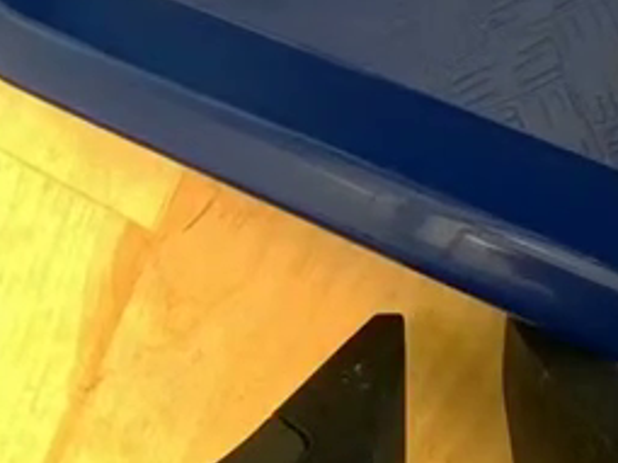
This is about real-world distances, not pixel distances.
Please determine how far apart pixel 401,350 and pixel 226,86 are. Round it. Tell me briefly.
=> Around 4 centimetres.
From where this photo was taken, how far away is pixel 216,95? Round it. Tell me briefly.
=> Depth: 10 centimetres.
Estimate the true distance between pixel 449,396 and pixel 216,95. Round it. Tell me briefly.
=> Approximately 5 centimetres.
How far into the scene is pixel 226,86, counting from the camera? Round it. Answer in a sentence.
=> I'd say 11 centimetres.
